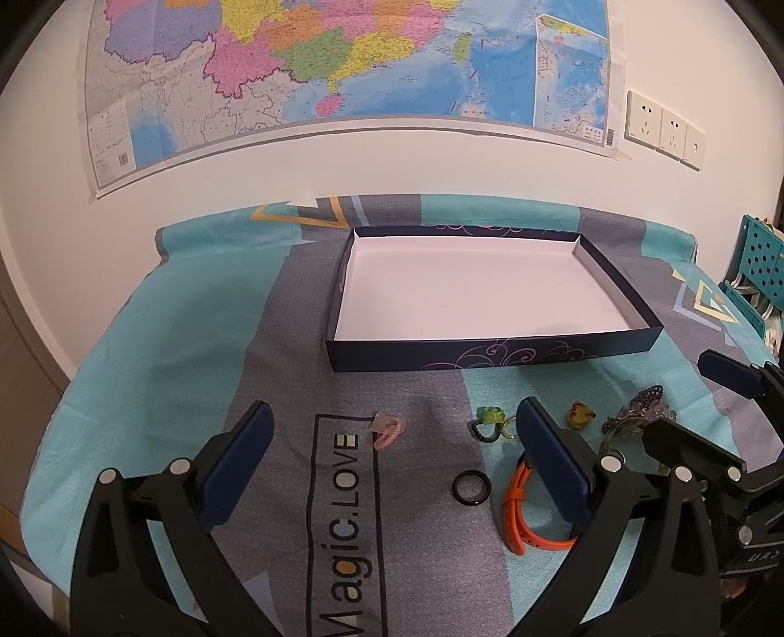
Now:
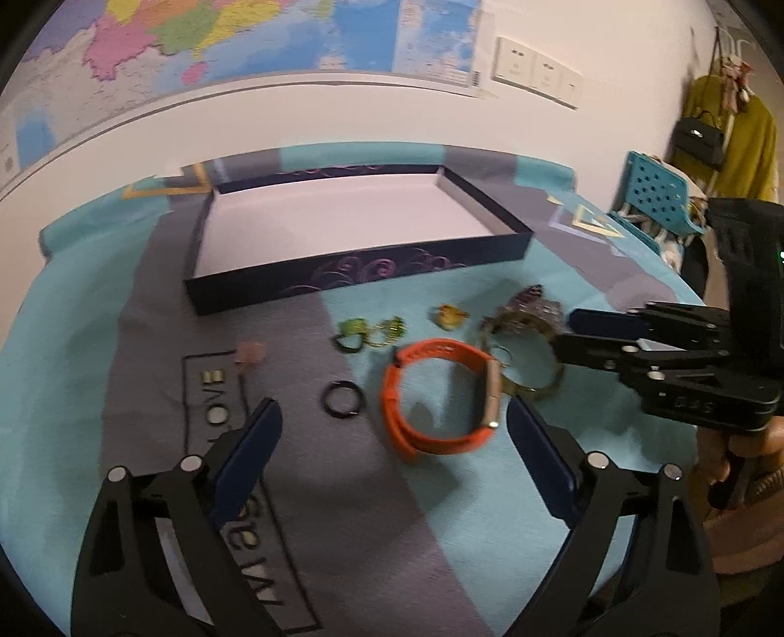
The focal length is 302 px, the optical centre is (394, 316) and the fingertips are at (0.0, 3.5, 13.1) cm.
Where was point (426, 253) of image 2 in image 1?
[567, 346]
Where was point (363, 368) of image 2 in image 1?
[494, 459]
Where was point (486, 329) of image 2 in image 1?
[609, 431]
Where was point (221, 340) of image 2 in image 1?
[356, 403]
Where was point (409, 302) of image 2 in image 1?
[544, 393]
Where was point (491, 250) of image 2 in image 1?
[624, 343]
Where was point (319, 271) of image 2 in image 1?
[466, 353]
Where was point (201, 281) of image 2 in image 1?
[345, 345]
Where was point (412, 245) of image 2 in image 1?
[556, 337]
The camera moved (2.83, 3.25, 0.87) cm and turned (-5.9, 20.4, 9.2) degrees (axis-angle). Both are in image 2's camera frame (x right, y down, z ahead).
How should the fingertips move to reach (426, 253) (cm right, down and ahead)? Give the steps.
Match in image 1: (567, 346)
Lens distortion: significant, but it mostly cancels in the depth
Without the rotation = (567, 346) rotated by (5.9, -20.4, -9.2) degrees = (444, 296)
Shift in y = 296 - 253 = 43 px
Pixels from centre = 296 - 316 = -20 px
Depth = (focal length × move down - pixels from centre × move ahead) / shift = (302 × 3.25 - (-20) × 0.87) / 43 = (981.5 - (-17.4)) / 43 = 998.9 / 43 = 23.2 cm
Right of the camera = (x - centre x) × depth / focal length = (426 - 394) × 23.2 / 302 = 2.5 cm
Down from the camera = (y - centre y) × depth / focal length = (253 - 316) × 23.2 / 302 = -4.8 cm
From the fingertips = (right, down, depth) - fingertips = (2.5, -4.8, 23.2) - (0.0, 3.5, 13.1) = (2.5, -8.3, 10.1) cm
Would the fingertips close on that exact spot? no
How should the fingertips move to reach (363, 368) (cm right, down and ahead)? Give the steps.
Match in image 1: (494, 459)
Lens distortion: too large to triangulate
Depth by eye ≈ 17.1 cm
Right of the camera = (x - centre x) × depth / focal length = (363 - 394) × 17.1 / 302 = -1.8 cm
Down from the camera = (y - centre y) × depth / focal length = (368 - 316) × 17.1 / 302 = 2.9 cm
From the fingertips = (right, down, depth) - fingertips = (-1.8, 2.9, 17.1) - (0.0, 3.5, 13.1) = (-1.8, -0.6, 4.0) cm
Would the fingertips close on that exact spot? no
